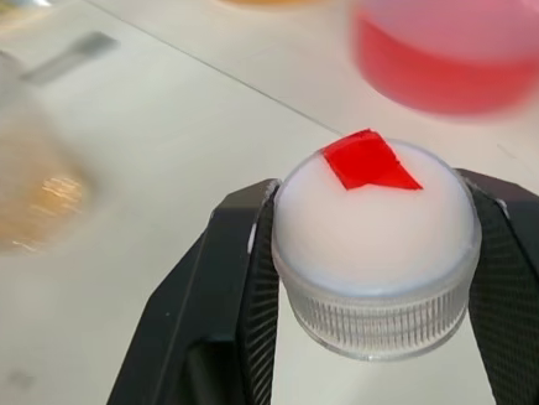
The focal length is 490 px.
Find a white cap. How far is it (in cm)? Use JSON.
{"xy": [373, 234], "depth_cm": 7.6}
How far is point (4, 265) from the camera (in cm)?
26.7
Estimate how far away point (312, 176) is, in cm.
8.6
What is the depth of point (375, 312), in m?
0.072
